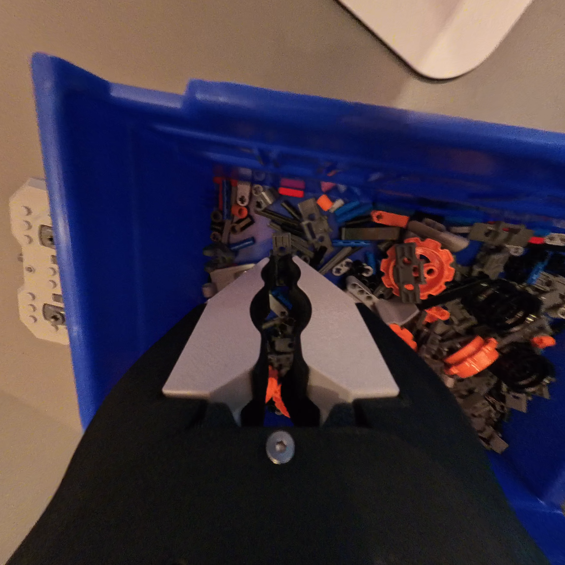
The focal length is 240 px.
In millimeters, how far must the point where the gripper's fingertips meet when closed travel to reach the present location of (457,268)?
121

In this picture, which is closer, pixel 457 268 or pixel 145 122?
pixel 145 122

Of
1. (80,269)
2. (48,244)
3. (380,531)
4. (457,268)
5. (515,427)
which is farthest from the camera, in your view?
(515,427)

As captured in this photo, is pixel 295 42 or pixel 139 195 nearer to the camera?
pixel 139 195

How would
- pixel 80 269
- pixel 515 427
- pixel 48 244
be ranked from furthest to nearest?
1. pixel 515 427
2. pixel 48 244
3. pixel 80 269

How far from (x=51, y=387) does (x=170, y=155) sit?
0.240 m

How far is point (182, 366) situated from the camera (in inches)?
2.76

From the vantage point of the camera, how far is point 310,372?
0.069 metres

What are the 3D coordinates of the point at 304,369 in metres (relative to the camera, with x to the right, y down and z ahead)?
(0.006, 0.026, 0.070)

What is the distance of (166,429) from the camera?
2.19 inches

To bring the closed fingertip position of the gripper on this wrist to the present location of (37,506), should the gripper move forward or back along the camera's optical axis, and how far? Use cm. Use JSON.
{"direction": "forward", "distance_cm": 11.0}

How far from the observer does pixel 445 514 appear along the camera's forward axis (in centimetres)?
4.1

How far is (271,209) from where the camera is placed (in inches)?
6.15

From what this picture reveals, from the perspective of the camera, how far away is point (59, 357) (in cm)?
19.9

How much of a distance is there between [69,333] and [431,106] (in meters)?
0.206

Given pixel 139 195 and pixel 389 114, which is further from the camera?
pixel 139 195

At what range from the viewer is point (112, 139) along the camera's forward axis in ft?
0.234

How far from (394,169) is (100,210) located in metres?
0.097

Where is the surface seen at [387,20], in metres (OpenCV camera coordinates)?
(0.055, -0.137, 0.124)

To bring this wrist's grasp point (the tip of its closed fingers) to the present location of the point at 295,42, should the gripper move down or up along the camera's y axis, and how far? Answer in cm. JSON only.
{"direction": "up", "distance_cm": 11.7}

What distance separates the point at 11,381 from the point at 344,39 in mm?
358

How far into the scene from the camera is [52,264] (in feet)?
0.443

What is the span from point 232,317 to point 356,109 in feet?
0.235

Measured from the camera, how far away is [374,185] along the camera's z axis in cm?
10.8

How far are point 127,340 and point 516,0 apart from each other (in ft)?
0.815

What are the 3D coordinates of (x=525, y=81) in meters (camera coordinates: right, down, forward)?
(0.138, -0.114, 0.134)

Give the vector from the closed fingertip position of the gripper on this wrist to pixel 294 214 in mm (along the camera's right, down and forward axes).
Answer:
(8, -28, 1)
